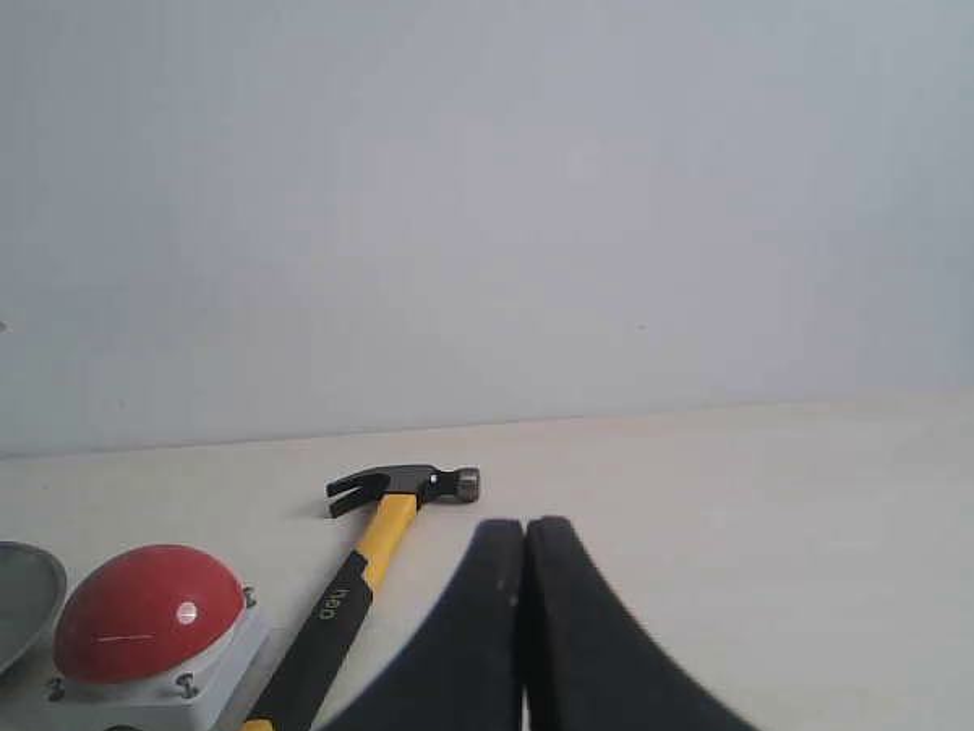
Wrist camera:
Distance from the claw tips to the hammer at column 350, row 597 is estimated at 369mm.
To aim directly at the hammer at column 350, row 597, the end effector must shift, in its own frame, down.
